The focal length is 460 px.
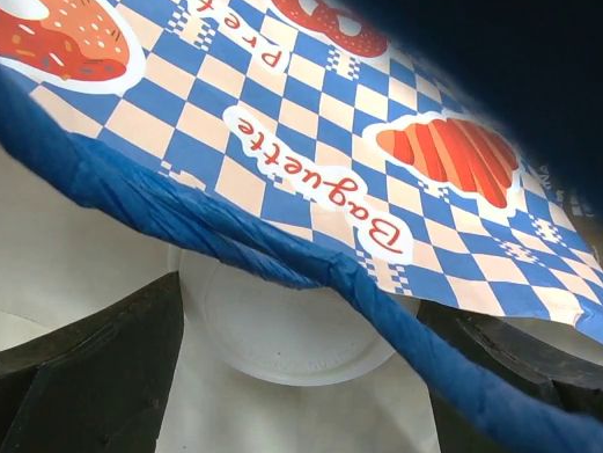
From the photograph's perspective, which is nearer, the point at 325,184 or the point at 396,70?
the point at 325,184

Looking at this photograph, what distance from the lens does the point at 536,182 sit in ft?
0.558

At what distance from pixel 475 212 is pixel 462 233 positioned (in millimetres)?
15

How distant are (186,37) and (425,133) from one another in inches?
3.19

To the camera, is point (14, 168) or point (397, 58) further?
point (14, 168)

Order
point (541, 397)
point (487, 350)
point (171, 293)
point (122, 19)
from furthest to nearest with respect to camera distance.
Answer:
point (171, 293) → point (122, 19) → point (487, 350) → point (541, 397)

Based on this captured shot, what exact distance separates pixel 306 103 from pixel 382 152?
1.07 inches

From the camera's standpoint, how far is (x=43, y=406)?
0.073 meters

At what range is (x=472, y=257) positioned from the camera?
0.123 m

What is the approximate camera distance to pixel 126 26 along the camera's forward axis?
109mm

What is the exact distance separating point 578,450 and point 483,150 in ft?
0.408

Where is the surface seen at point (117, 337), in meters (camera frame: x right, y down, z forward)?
(-0.039, 0.024, 0.098)

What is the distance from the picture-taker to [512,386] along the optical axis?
74 mm

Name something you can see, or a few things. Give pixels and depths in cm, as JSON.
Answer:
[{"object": "takeout coffee", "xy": [285, 323], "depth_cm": 14.4}, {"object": "blue bag handle", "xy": [227, 225], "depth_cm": 8.5}]

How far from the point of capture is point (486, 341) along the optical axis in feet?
0.293

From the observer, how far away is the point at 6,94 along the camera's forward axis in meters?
0.071

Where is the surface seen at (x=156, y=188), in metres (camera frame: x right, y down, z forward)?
(-0.025, -0.007, 0.080)

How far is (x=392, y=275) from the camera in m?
0.107
